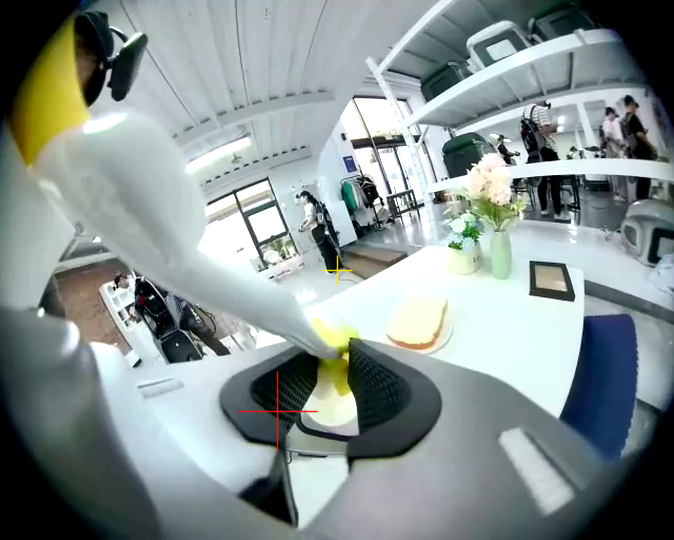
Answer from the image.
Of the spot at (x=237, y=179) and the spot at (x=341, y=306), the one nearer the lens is the spot at (x=341, y=306).
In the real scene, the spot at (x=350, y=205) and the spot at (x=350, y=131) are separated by 251 centimeters, point to point.
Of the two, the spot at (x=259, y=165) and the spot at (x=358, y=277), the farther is the spot at (x=259, y=165).
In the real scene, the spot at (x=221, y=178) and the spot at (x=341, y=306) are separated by 417 centimeters, point to point.
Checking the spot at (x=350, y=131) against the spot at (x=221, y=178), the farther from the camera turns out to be the spot at (x=350, y=131).
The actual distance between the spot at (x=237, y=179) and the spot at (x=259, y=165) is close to 63 centimeters.
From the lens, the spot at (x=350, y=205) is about 359 centimeters away.
